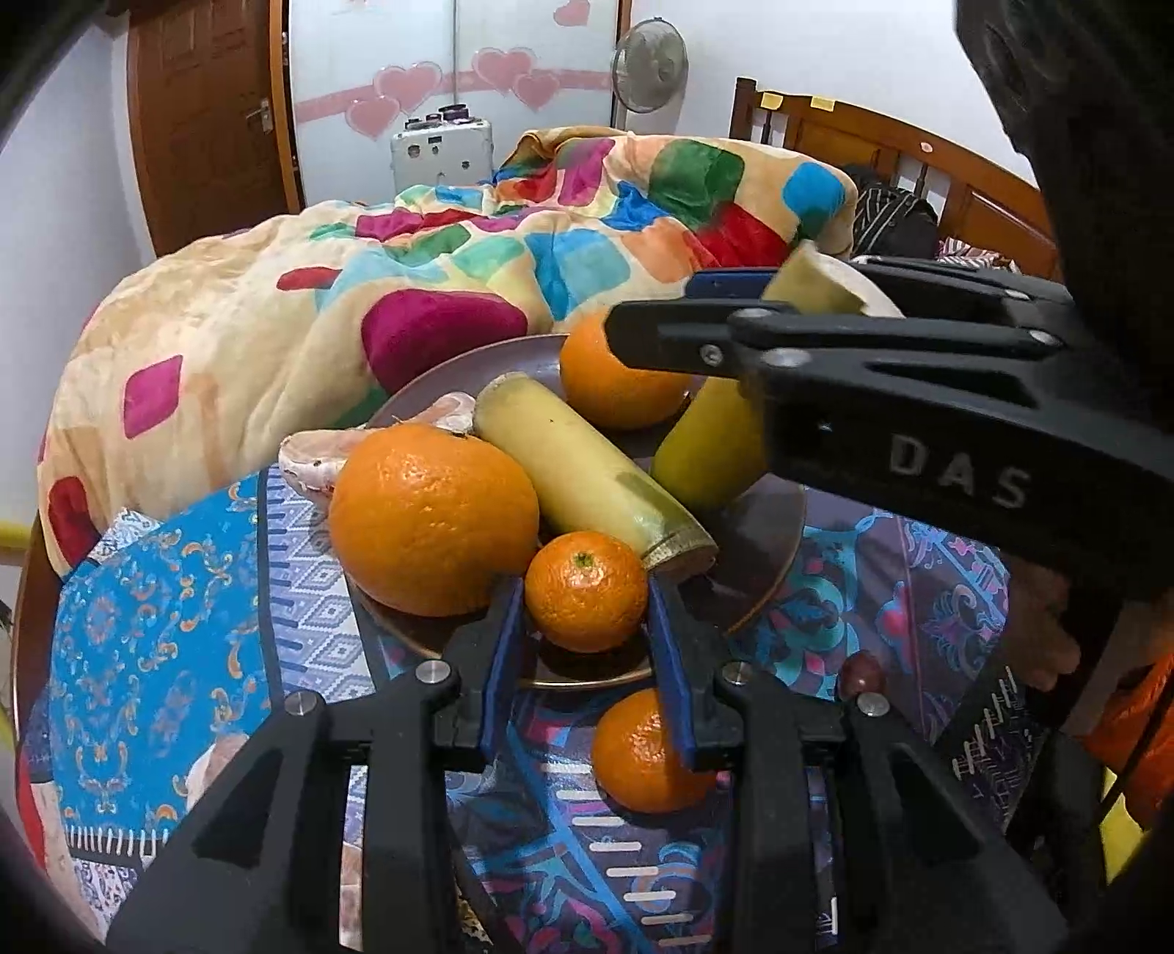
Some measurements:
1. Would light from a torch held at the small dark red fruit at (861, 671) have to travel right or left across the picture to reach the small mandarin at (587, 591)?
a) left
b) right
a
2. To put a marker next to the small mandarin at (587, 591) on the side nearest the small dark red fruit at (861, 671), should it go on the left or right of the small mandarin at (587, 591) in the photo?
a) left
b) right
b
